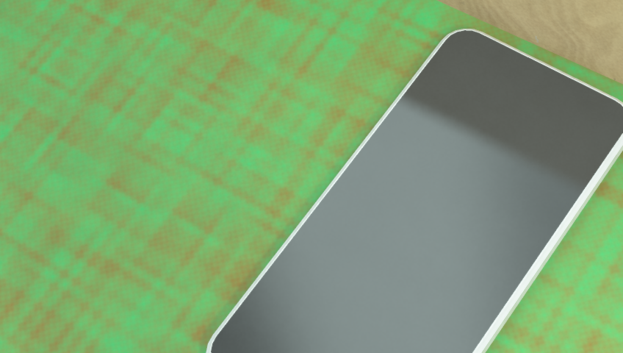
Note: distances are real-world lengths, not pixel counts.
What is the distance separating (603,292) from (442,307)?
0.053 m

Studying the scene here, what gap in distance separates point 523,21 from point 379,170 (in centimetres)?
7.8

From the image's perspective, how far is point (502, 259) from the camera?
0.397 m

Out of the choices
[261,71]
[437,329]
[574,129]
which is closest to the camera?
[437,329]

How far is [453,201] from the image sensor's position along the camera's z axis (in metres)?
0.410

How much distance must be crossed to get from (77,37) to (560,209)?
0.654 ft

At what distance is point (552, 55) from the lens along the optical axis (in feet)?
1.451

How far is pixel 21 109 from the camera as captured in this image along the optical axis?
46.1cm

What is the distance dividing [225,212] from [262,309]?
0.146 ft

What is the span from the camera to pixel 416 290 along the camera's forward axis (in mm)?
396

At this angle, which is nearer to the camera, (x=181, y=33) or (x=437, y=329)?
(x=437, y=329)

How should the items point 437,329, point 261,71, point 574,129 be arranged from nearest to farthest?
point 437,329, point 574,129, point 261,71

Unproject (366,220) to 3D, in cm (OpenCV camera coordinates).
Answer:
(1.9, 1.5, 41.0)

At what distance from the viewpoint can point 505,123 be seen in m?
0.422

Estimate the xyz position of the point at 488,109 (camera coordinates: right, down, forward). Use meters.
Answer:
(0.062, -0.023, 0.425)

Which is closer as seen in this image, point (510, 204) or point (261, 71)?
point (510, 204)

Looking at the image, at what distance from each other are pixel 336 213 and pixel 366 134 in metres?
0.038

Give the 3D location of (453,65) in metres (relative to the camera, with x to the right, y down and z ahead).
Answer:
(0.051, -0.040, 0.436)

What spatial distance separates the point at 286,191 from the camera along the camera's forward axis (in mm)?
429

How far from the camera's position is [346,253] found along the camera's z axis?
1.331 feet

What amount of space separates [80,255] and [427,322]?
126mm

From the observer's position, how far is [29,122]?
1.502 feet

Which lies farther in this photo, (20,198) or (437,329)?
(20,198)
